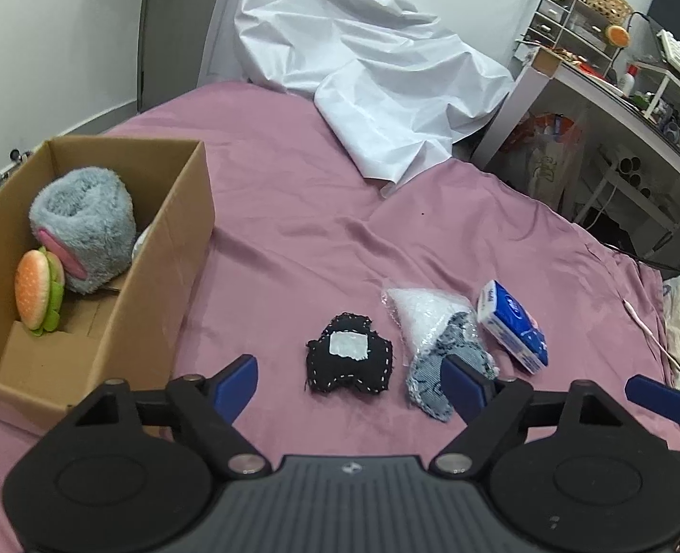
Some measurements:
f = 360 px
Guess how far the spot at pixel x=207, y=256 is from the lens. In cm, please. Roughly is fine. Digits only.
Answer: 28
How far is the spot at pixel x=444, y=345 to the spot at pixel x=547, y=243 in cm? Roughly is fine. Digits only.
Answer: 28
What is the depth value of the spot at pixel x=386, y=254 in cm? Roughly is fine. Digits only.
Answer: 33
I'd like the distance from the camera to the spot at pixel x=583, y=377. In cm, please. Roughly is fine. Digits only.
Answer: 28
What depth would a depth sensor at the camera report for the spot at pixel x=547, y=243 in cm? Roughly is fine. Digits only.
Answer: 40
